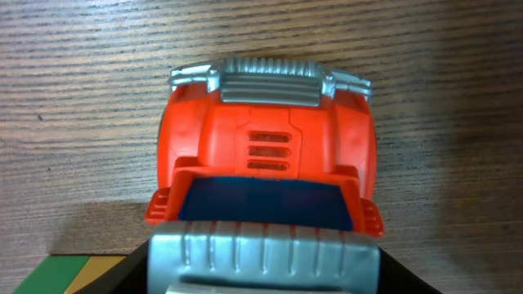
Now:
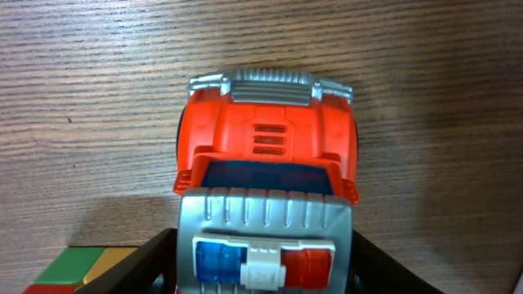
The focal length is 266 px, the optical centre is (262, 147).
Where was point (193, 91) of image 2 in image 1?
[175, 86]
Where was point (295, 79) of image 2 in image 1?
[300, 71]
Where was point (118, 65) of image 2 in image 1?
[92, 54]
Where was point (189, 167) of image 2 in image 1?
[168, 184]
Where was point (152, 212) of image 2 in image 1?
[139, 219]
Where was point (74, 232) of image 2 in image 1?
[55, 239]
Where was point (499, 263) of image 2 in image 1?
out of view
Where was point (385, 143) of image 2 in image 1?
[403, 144]
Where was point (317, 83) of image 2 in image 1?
[329, 77]
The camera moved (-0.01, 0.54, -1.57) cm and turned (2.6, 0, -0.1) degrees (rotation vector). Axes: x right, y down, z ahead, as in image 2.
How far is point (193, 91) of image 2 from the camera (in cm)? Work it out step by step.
In image 1: (175, 86)
Lens distortion: small
Without the rotation = (175, 86) rotated by (-2.6, 0, 0.1) degrees = (176, 98)
Disparity in x = 176 - 193 = -17 px
Pixels from centre = 176 - 262 = -86 px
Depth = (focal length · move right - pixels from centre · move ahead) / disparity = (266 · (-0.01) - (-86) · (-1.57)) / (-17) = (-2.66 - 135.02) / (-17) = -137.68 / (-17) = 8.1 cm
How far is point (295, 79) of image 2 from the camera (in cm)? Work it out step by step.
In image 1: (300, 71)
Lens distortion: small
Without the rotation = (300, 71) rotated by (-2.6, 0, 0.1) degrees = (300, 84)
Disparity in x = 300 - 295 = 5 px, too small to triangulate
Depth by eye ≈ 9.1 cm
